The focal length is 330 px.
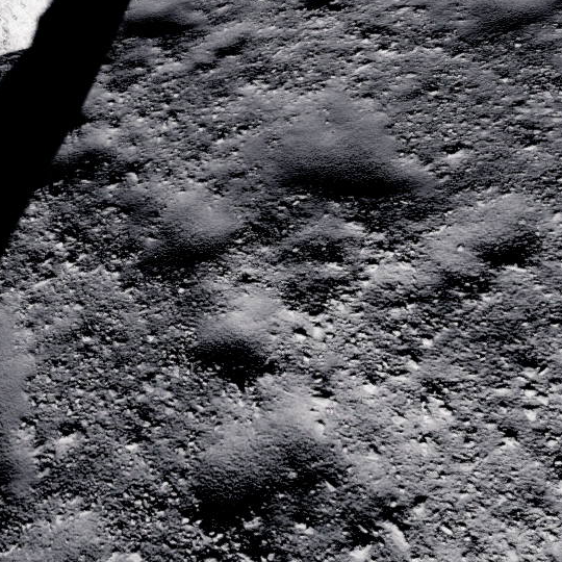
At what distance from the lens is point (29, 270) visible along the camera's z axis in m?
3.37

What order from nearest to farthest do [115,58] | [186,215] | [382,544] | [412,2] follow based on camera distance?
[382,544]
[186,215]
[412,2]
[115,58]

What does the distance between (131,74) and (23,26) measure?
8.08ft

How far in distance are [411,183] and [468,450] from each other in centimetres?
218

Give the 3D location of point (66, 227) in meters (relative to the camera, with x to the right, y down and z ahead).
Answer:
(-2.39, -0.59, 3.57)

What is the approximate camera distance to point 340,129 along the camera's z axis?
11.8ft

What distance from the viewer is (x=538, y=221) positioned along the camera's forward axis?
2754mm

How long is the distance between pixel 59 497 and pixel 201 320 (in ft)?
5.76

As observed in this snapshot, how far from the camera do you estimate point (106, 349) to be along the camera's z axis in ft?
9.57

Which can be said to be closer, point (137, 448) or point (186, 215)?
point (137, 448)

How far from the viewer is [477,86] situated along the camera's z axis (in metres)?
3.50

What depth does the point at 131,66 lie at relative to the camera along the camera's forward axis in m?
4.74

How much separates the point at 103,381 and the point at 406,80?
14.0 feet

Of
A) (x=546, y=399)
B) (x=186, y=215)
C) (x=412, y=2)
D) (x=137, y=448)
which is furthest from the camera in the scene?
(x=412, y=2)

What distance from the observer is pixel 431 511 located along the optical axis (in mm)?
2178

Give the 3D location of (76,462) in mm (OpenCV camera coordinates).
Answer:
(-1652, 1466, 2519)

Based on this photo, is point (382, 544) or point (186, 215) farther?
point (186, 215)

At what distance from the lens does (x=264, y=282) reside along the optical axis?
2993mm

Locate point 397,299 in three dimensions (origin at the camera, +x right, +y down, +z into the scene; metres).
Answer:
(0.92, 0.15, 2.72)

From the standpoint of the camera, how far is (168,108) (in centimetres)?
422

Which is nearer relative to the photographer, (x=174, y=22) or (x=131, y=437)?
(x=131, y=437)

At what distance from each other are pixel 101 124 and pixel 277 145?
248 cm

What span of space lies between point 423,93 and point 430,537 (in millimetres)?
3877
